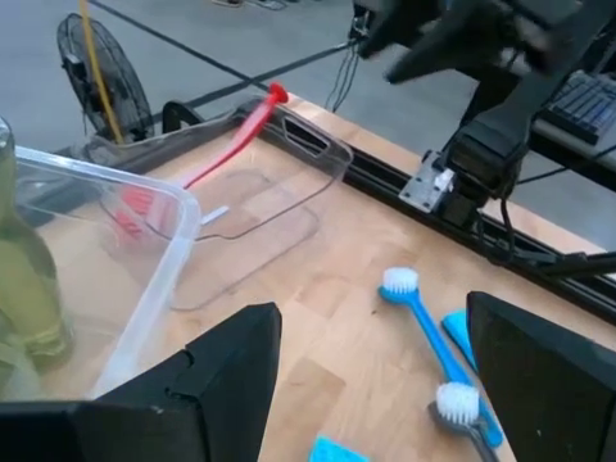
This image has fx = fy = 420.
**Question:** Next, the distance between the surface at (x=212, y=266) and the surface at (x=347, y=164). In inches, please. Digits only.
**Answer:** 10.1

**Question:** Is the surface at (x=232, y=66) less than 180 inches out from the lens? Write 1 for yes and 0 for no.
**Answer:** 1

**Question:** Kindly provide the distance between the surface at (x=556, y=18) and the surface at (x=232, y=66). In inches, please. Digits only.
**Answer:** 114.5

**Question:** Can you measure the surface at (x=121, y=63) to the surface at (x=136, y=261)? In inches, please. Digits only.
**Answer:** 48.8

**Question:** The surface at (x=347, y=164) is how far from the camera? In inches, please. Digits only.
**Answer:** 23.7

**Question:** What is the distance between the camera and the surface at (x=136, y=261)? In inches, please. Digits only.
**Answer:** 17.1

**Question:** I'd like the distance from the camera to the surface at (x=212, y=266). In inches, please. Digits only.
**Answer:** 17.8

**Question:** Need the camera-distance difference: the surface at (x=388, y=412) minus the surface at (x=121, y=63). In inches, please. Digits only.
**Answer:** -41.7

